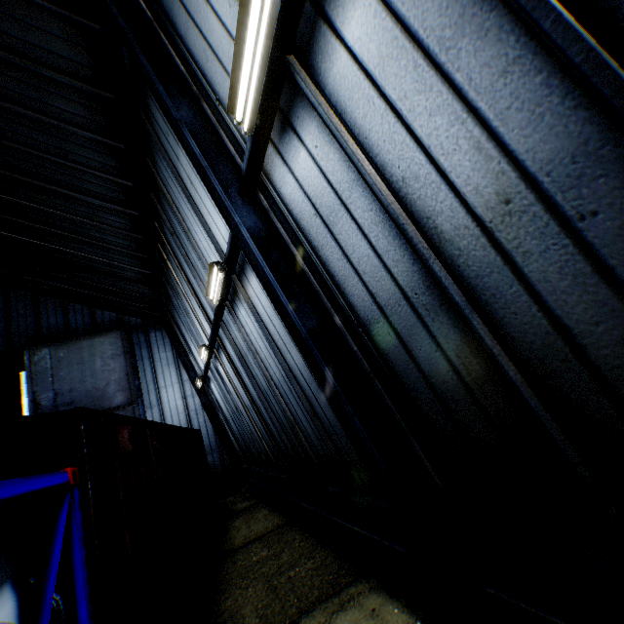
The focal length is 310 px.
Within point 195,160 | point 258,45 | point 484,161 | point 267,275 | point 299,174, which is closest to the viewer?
point 484,161

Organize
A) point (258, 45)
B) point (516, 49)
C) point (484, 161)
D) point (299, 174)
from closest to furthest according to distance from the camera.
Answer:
point (516, 49) < point (484, 161) < point (258, 45) < point (299, 174)

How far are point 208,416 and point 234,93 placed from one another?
17957 millimetres

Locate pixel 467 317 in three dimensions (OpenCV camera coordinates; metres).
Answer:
(1.25, 0.04, 2.51)

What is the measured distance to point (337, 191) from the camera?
3287 millimetres

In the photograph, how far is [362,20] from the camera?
93.3 inches

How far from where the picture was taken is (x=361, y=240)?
3.29 meters

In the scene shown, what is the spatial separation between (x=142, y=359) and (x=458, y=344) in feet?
63.4

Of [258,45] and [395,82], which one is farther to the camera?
[258,45]

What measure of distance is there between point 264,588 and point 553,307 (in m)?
7.02

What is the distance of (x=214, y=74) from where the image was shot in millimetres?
4332

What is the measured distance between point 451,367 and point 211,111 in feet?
16.4

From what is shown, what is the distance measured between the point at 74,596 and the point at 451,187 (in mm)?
4136

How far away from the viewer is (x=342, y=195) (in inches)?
128

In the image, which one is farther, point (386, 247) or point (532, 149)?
point (386, 247)

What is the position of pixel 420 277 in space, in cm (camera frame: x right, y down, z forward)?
(99, -32, 286)

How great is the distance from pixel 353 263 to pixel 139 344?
18.6 m

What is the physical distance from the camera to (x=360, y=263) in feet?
11.3

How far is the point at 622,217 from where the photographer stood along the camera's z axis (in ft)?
5.42

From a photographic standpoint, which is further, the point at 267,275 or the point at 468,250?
the point at 267,275

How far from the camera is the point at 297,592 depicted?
5.43 meters

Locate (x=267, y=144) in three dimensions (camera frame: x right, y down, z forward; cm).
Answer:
(-56, -210, 392)

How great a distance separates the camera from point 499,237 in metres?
2.18
